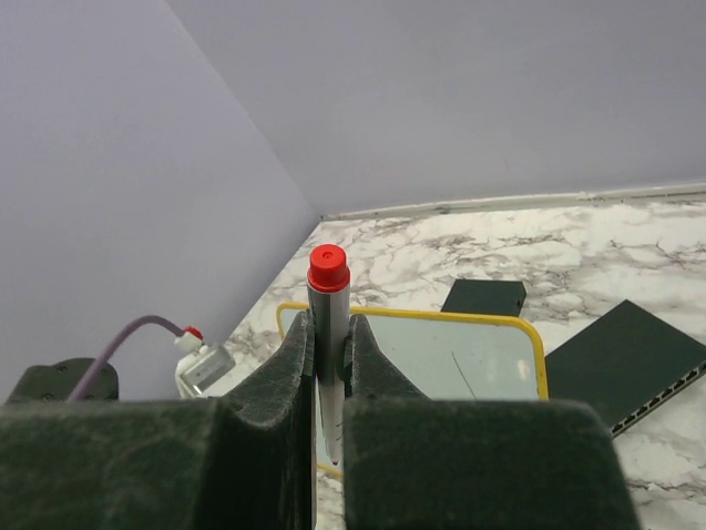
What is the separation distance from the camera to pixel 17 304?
2.184 ft

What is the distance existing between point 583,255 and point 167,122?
76.0cm

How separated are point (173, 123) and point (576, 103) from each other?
706 millimetres

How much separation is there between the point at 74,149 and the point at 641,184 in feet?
2.945

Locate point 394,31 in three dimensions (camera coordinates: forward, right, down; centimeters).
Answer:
(65.8, 6.2, -35.5)

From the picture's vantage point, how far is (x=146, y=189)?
31.73 inches

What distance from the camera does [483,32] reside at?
0.594m

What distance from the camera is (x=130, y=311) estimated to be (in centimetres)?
78.5

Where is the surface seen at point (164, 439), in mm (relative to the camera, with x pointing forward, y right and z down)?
(36, -16, 15)

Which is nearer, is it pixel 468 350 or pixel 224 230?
pixel 468 350

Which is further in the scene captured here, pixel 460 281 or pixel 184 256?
pixel 184 256

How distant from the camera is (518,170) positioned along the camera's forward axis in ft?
2.388

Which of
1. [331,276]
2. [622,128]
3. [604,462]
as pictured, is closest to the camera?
[604,462]

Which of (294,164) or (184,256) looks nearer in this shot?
(184,256)

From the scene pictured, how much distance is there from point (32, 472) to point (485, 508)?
0.037 metres

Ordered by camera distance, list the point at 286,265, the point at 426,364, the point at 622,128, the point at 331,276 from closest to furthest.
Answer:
1. the point at 331,276
2. the point at 426,364
3. the point at 622,128
4. the point at 286,265

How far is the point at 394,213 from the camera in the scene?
92.5cm

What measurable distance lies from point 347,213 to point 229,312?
351mm

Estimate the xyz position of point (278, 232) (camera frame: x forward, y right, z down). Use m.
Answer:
(1.026, -0.175, -0.077)

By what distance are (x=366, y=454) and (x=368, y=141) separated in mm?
852

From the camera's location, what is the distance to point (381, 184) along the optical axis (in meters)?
0.919

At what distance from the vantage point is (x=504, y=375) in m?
0.328

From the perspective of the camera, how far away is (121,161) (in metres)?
0.774
